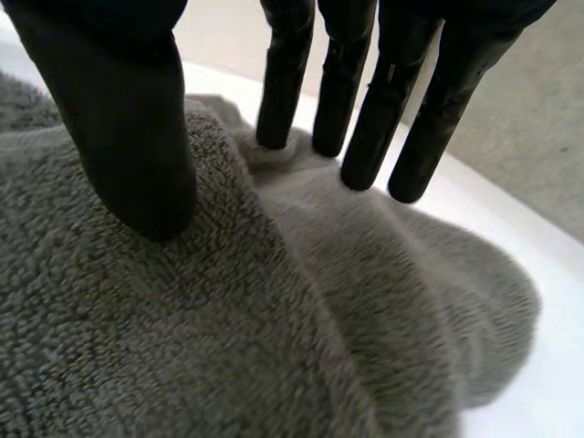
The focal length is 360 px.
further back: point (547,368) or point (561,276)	Point (561,276).
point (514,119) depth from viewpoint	623 millimeters.
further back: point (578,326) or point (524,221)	Point (524,221).
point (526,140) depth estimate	602 millimeters.
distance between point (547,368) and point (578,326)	100 millimeters.
